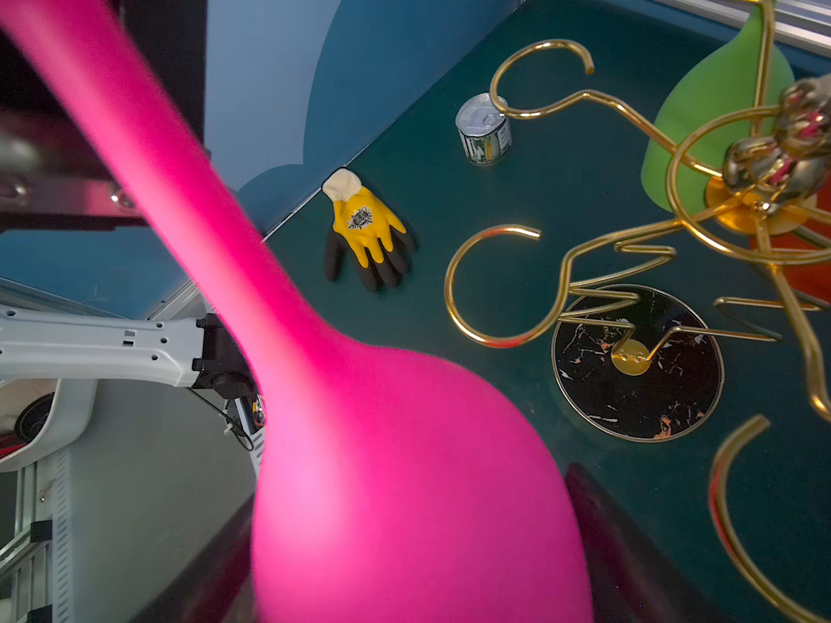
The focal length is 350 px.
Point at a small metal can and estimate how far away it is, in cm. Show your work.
Position in the image: (482, 122)
Edges: (461, 137), (508, 122)
Span in pixels = √((508 − 461)² + (137 − 122)²) = 49 px
Physical span ≈ 6.8 cm
Depth = focal length × physical span ÷ span in pixels = 350 × 6.8 ÷ 49 = 48.6 cm
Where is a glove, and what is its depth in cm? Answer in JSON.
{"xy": [368, 230], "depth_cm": 55.1}
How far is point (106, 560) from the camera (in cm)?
52.3
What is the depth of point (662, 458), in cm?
34.4
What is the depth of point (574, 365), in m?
0.386
